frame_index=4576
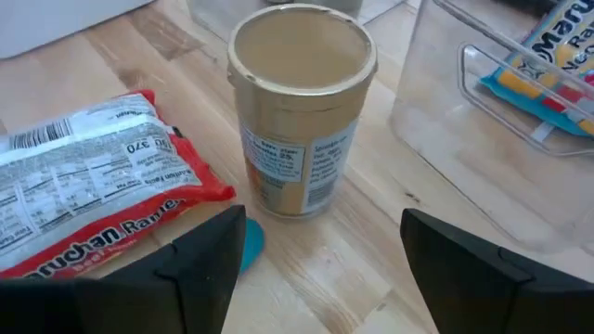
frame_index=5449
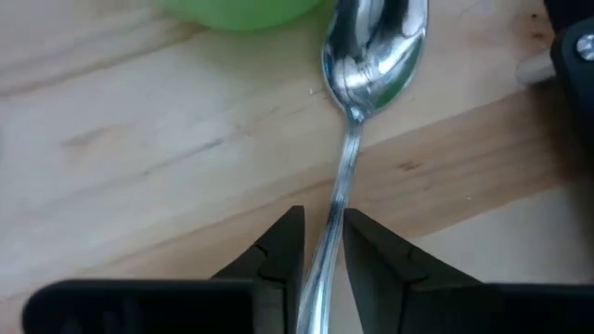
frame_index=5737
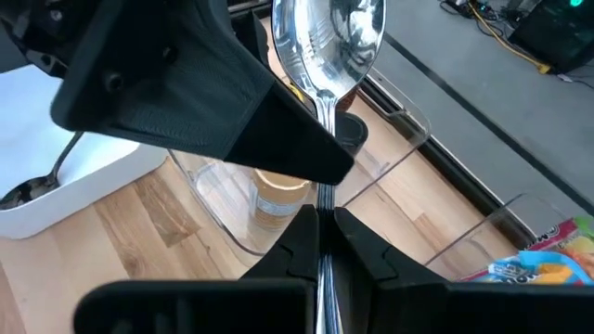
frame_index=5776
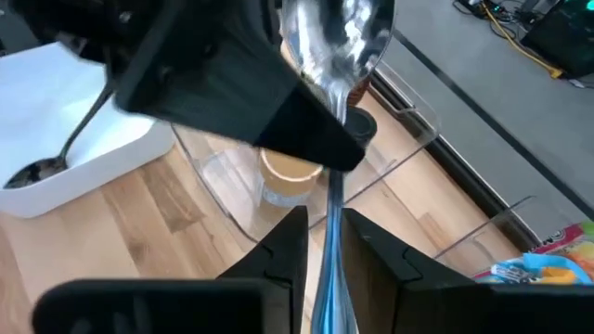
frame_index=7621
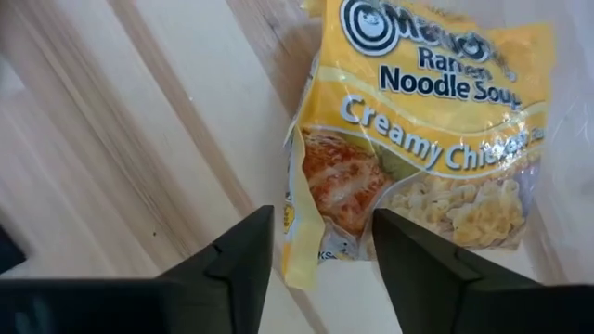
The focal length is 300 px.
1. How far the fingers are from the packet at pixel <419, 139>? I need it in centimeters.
Around 4.4 cm to the packet at pixel <419, 139>.
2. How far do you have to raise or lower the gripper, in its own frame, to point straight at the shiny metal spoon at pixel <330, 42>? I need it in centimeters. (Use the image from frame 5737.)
6.0 cm up in the tool frame.
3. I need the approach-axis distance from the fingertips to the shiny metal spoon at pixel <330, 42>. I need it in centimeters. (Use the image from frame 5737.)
That'd be 1.8 cm.
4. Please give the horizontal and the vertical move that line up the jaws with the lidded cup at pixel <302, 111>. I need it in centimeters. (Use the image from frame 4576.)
Shift it 0.9 cm left and 3.7 cm up.
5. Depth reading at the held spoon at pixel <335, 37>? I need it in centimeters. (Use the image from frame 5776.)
Approximately 11.4 cm.
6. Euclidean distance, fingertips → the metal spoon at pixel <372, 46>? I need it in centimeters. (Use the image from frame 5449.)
I estimate 6.7 cm.
